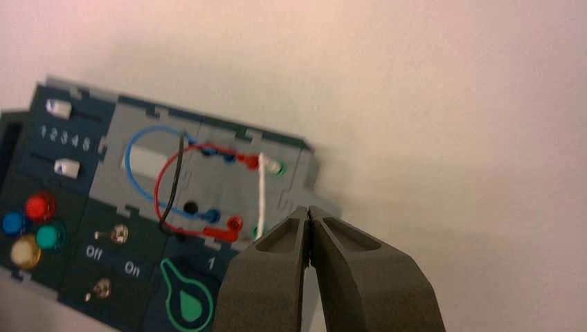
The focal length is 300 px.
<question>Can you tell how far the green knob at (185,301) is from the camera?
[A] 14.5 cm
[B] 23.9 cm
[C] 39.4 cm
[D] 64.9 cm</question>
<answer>[B]</answer>
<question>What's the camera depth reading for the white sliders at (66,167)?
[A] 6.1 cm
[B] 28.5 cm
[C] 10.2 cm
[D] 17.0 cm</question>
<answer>[B]</answer>
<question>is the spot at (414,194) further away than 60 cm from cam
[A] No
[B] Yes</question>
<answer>[A]</answer>
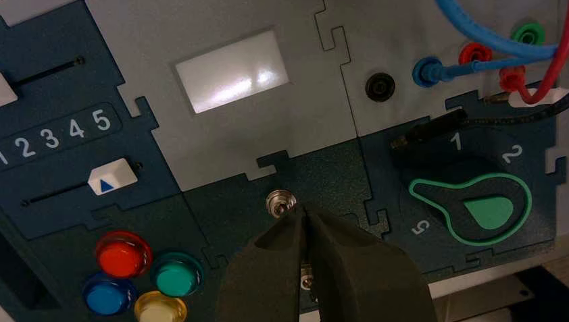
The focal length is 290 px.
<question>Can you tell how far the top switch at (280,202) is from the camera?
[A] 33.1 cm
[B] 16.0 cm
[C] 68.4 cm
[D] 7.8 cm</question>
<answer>[B]</answer>
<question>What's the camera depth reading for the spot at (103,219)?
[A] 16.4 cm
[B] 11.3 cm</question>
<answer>[A]</answer>
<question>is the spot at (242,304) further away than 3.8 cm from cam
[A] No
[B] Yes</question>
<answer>[B]</answer>
